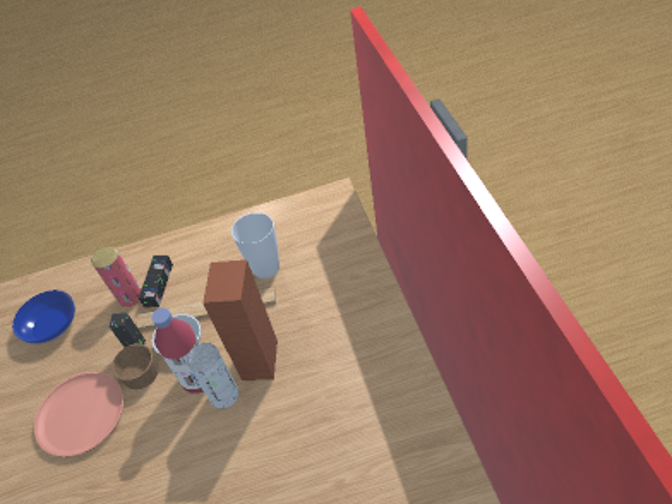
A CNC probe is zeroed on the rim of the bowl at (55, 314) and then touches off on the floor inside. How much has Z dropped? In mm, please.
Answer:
32 mm
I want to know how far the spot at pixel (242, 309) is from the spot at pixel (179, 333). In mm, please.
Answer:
131 mm
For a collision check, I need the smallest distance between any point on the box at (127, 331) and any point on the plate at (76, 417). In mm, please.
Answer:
56 mm
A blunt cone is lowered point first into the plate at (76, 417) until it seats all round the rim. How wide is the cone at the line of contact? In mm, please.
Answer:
158 mm
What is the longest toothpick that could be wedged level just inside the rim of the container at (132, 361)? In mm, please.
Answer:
70 mm
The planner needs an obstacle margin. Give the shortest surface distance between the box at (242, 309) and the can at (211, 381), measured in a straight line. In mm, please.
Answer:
13 mm
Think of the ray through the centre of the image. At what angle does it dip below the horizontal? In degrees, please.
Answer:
48 deg
